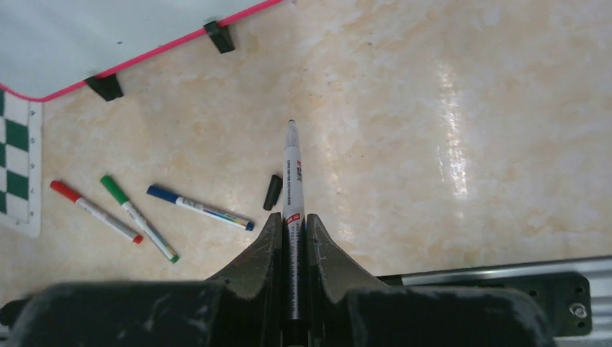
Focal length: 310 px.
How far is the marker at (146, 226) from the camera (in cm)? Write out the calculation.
Physical span ≈ 14.1 cm
Opposite edges: (103, 176), (176, 261)
Span in the image = √((176 − 103)² + (261 − 176)²) = 112 px
Distance from the camera = focal length × physical span ÷ span in the image = 310 × 14.1 ÷ 112 = 39.0 cm
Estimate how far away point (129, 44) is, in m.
0.306
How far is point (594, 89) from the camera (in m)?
0.269
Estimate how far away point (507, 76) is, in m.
0.279
